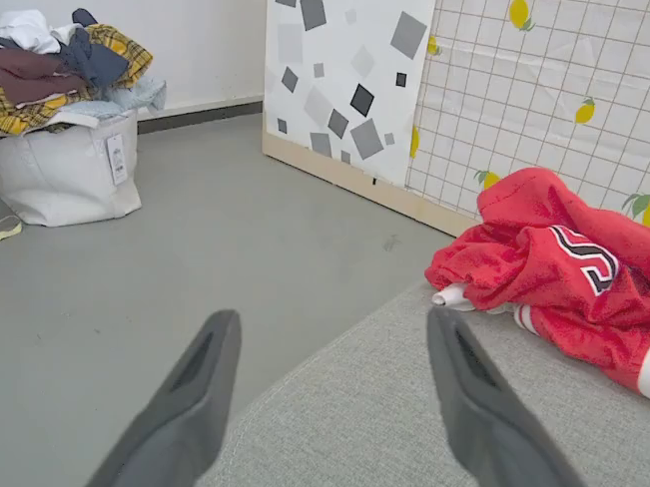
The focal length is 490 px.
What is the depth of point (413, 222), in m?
1.341
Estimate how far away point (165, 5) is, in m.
1.624
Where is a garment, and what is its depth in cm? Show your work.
Position in the image: (8, 69)
Endpoints: (14, 101), (25, 51)
Size in the image = √((25 - 14)² + (101 - 51)²) = 51 px
Actual size ≈ 10.1 cm
Distance from the camera = focal length · actual size / size in the image = 490 · 10.1 / 51 = 97.0 cm
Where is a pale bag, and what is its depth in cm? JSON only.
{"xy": [52, 171], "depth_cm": 111.0}
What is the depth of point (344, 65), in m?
1.288
